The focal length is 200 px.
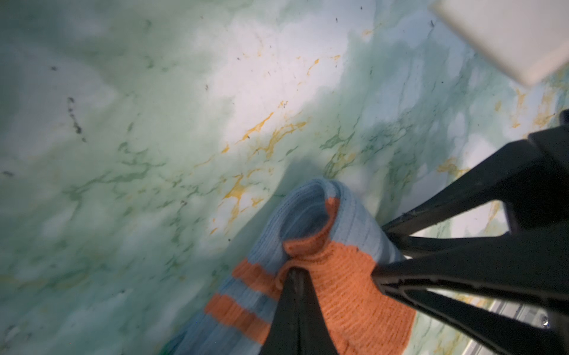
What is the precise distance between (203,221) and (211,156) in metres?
0.028

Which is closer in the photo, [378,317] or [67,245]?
[67,245]

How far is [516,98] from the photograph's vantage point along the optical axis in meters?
0.167

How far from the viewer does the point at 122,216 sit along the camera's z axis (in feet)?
0.258

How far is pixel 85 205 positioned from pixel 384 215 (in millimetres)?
145

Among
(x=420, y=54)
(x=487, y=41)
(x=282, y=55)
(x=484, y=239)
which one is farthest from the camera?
(x=420, y=54)

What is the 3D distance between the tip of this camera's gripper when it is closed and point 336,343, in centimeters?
4.6

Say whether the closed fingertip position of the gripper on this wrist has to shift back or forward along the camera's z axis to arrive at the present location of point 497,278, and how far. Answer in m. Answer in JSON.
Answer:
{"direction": "back", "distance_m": 0.034}

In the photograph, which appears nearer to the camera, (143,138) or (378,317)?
(143,138)

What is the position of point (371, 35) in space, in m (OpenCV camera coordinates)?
(0.042, -0.068, 0.112)

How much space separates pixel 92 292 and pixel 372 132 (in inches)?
5.72

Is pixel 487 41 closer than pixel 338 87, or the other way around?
pixel 487 41

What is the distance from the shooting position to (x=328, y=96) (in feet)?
0.348

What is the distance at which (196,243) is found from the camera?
0.291 ft

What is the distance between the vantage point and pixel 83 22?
0.071 meters

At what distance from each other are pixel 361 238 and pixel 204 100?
9.0cm

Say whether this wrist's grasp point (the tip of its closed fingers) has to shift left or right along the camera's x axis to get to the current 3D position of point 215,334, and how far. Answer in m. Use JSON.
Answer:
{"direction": "left", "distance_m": 0.034}

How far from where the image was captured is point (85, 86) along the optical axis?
0.072 m

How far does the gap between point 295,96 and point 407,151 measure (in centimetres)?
8.0

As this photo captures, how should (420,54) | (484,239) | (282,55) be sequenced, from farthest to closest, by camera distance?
(420,54), (282,55), (484,239)

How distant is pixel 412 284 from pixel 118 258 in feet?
0.406

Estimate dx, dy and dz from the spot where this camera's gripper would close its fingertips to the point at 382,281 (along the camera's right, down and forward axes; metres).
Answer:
(0.043, 0.004, 0.005)

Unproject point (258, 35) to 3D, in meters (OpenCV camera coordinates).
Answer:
(-0.017, -0.056, 0.091)

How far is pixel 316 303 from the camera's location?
0.233 feet

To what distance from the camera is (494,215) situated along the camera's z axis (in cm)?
16.8

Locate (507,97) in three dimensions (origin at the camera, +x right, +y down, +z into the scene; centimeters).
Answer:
(17.3, -5.1, 16.2)

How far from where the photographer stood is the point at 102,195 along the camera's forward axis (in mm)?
76
